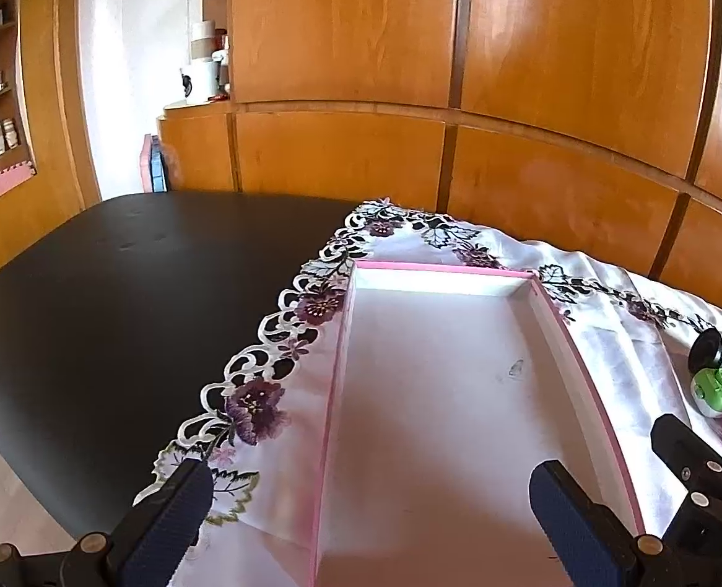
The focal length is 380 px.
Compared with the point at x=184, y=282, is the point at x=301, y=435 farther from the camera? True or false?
False

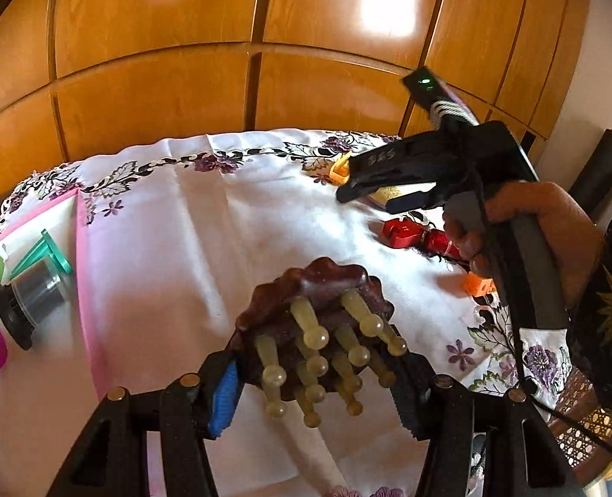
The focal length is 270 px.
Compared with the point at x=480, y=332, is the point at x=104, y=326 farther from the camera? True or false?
False

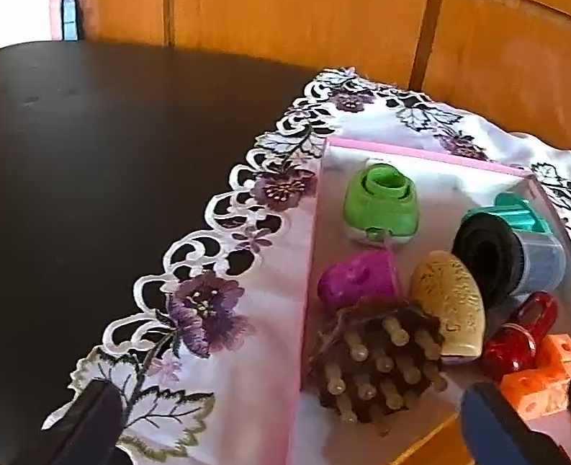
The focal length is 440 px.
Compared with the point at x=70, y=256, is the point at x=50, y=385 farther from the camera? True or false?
False

